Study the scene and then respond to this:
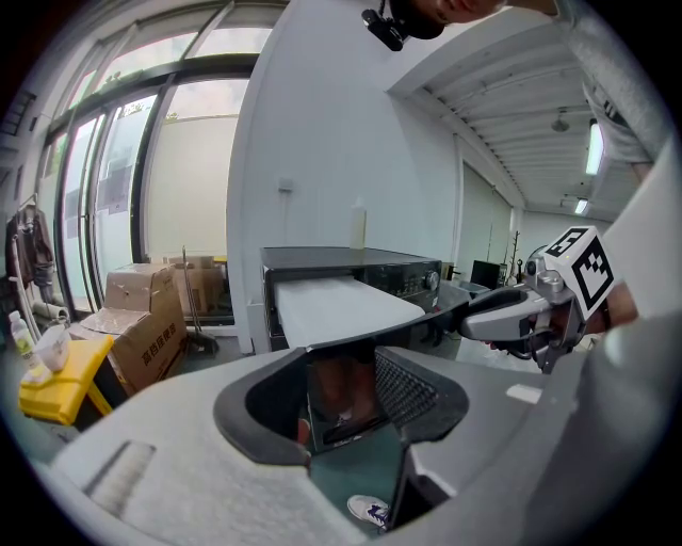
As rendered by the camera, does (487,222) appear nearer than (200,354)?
No

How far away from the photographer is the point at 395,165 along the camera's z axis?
1.21 metres

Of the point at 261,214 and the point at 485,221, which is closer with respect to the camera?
the point at 261,214

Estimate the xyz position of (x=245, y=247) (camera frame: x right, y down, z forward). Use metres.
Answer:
(-0.606, -0.157, 0.939)

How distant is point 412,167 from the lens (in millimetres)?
1287

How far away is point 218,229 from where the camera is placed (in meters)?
1.08

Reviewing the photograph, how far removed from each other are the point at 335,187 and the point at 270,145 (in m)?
0.53

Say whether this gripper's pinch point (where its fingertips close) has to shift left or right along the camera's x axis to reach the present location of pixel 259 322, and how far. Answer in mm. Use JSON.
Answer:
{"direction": "left", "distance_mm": 496}

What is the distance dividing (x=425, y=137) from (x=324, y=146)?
3.872ft

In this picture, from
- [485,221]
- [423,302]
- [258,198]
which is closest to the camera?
[423,302]

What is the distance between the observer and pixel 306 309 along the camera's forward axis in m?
0.15

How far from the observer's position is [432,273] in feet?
1.59

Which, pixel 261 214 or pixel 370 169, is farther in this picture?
pixel 370 169

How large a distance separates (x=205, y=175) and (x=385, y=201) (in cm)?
148.6

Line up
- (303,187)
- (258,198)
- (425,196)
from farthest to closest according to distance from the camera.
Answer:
(425,196), (303,187), (258,198)

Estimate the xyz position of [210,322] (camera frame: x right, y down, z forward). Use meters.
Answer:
(-1.194, 0.463, 1.210)

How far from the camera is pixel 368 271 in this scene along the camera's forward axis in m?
0.36

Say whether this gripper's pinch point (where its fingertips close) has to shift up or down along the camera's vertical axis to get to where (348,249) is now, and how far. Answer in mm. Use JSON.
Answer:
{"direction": "up", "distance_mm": 167}

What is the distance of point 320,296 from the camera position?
7.40 inches

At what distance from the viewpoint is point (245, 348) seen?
1039 mm

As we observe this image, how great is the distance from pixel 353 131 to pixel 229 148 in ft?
3.25

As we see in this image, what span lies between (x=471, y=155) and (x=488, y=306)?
311.6cm

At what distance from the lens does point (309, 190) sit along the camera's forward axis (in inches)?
39.78

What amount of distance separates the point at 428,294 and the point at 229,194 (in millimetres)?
1157

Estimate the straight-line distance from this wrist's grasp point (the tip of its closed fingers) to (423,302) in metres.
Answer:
0.46

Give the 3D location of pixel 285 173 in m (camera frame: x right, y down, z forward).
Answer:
(-0.361, -0.649, 0.925)

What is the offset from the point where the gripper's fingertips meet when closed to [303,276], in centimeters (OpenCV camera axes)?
(-7.9, -4.5, 19.3)
